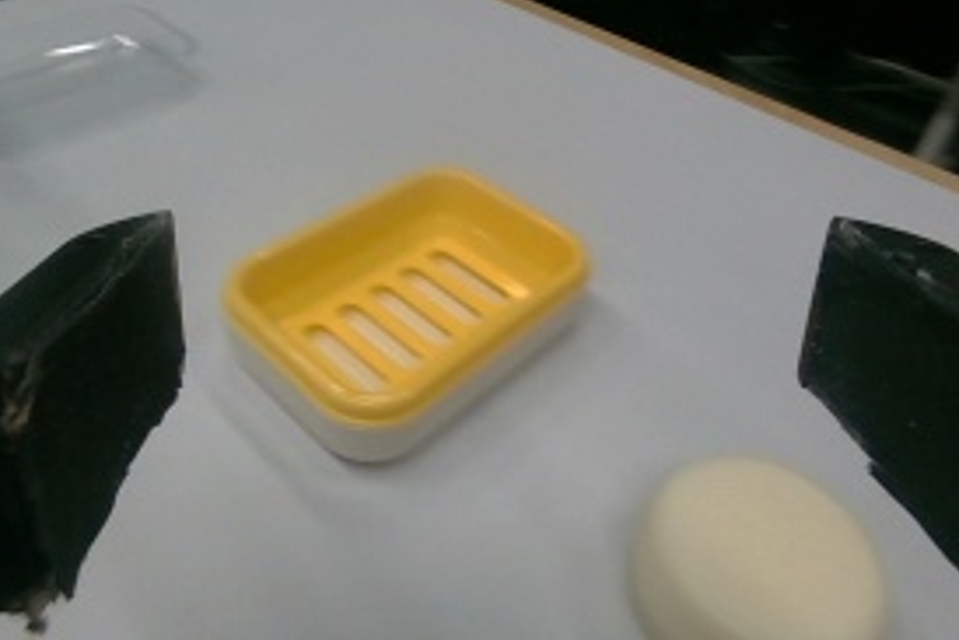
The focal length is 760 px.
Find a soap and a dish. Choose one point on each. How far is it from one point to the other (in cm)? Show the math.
Soap: pixel (754, 564), depth ≈ 19.8 cm
Dish: pixel (411, 302), depth ≈ 31.6 cm
Offset in the image plane ≈ 10.7 cm
Depth offset = 31.6 - 19.8 = 11.8 cm
Distance = sqrt(offset in the image plane^2 + depth offset^2) = sqrt(10.7^2 + 11.8^2) = 15.9 cm
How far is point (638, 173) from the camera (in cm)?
42.0
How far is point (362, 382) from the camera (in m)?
0.280
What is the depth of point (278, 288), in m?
0.298
